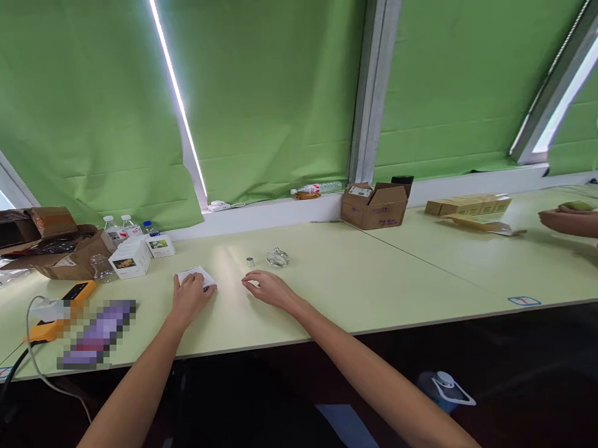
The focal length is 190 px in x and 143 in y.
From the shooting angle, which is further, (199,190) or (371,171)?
(371,171)

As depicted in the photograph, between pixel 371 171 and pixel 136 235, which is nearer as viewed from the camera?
pixel 136 235

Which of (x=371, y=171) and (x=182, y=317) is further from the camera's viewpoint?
(x=371, y=171)

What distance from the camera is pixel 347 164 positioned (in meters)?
0.979

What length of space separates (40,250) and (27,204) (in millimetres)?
398

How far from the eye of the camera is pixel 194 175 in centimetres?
69.2

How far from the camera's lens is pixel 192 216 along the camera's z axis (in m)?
0.714

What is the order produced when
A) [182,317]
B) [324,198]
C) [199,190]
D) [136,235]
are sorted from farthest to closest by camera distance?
[324,198] > [199,190] > [136,235] > [182,317]

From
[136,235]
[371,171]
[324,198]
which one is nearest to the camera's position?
[136,235]

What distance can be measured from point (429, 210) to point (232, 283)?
894 millimetres

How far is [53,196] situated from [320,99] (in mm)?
1131

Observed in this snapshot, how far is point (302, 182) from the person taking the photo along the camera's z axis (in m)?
0.928

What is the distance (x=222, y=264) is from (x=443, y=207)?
0.904 m

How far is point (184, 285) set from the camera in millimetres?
404

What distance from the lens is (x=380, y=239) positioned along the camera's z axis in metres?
0.834

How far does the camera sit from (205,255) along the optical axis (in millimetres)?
634

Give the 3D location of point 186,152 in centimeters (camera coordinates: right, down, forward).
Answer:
(-41.8, -37.0, 64.9)

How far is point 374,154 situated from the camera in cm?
95.9

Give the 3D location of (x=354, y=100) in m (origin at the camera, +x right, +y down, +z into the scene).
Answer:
(0.187, -0.612, 0.831)

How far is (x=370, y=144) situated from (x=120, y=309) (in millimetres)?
1109

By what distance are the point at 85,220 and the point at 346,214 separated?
3.723ft

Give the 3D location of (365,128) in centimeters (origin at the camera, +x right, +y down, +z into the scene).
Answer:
(23.3, -48.5, 87.1)

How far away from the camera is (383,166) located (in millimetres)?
1026
